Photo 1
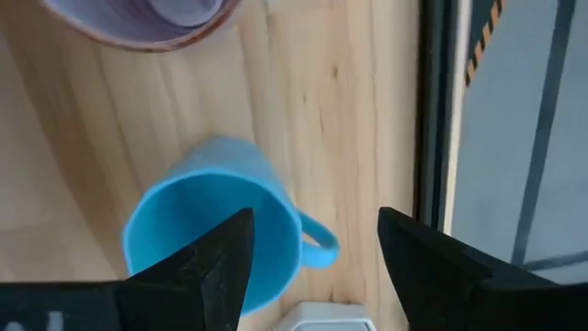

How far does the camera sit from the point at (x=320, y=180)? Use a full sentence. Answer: The distance from the camera to the point at (x=320, y=180) comes out to 249 mm.
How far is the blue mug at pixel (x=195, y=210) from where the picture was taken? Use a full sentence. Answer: The blue mug at pixel (x=195, y=210) lies at roughly 233 mm from the camera.
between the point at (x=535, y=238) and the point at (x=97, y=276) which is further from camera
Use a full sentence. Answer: Out of the point at (x=535, y=238) and the point at (x=97, y=276), the one further from the camera is the point at (x=535, y=238).
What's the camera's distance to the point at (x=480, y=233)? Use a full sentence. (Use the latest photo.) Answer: The scene depth at the point at (x=480, y=233) is 1389 mm.
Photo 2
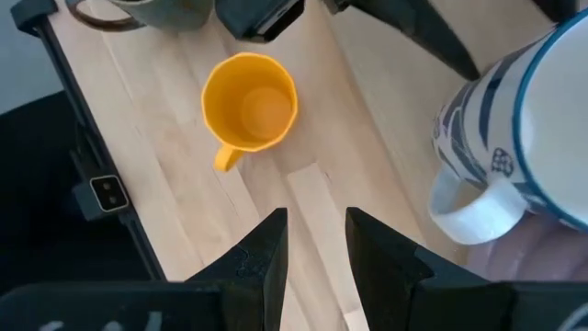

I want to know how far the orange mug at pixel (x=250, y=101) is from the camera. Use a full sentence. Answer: The orange mug at pixel (x=250, y=101) has a depth from the camera of 359 mm.
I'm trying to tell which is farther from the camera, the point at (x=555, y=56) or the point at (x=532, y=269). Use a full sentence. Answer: Comparing the point at (x=532, y=269) and the point at (x=555, y=56), the more distant object is the point at (x=532, y=269).
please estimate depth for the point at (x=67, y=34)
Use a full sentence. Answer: The distance from the camera to the point at (x=67, y=34) is 386 mm.
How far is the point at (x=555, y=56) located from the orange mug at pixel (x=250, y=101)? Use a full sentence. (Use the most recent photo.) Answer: The real-world distance between the point at (x=555, y=56) and the orange mug at pixel (x=250, y=101) is approximately 295 mm.
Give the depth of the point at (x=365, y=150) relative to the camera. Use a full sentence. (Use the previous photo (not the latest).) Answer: The camera sees the point at (x=365, y=150) at a depth of 247 mm.
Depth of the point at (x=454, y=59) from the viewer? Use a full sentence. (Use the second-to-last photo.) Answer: The range from the camera to the point at (x=454, y=59) is 219 mm.
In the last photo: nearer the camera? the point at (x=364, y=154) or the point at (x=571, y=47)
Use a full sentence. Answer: Between the point at (x=364, y=154) and the point at (x=571, y=47), the lens is nearest to the point at (x=571, y=47).
